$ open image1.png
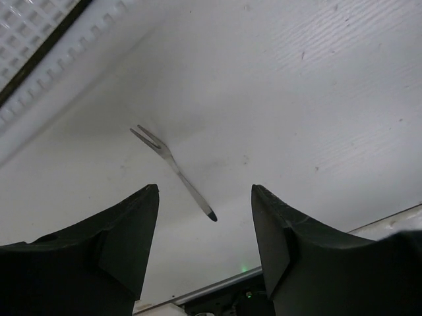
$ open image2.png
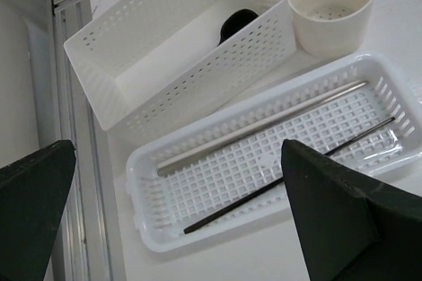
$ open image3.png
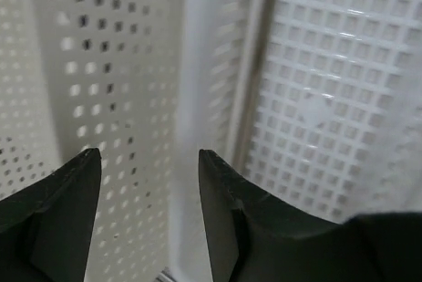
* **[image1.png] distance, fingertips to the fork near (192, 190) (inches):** 3
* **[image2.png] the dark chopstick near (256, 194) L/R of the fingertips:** right
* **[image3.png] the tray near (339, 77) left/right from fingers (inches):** right by 3
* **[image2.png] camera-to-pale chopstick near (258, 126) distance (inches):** 14
